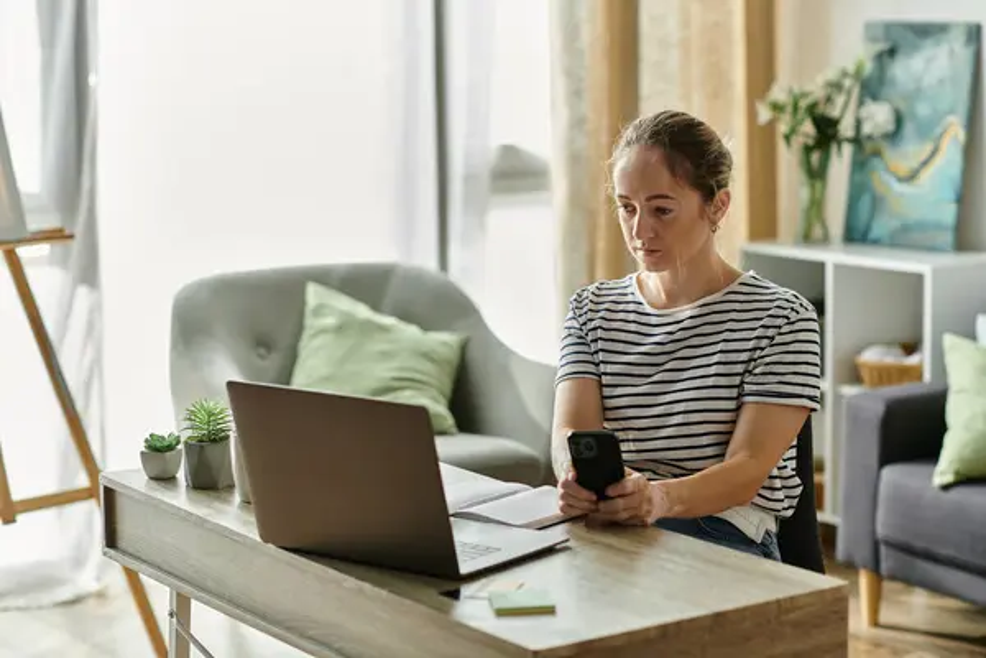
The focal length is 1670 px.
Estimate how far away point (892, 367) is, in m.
4.26
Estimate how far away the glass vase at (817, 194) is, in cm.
460.9
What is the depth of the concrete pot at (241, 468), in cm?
234.6
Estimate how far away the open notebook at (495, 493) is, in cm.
227.7
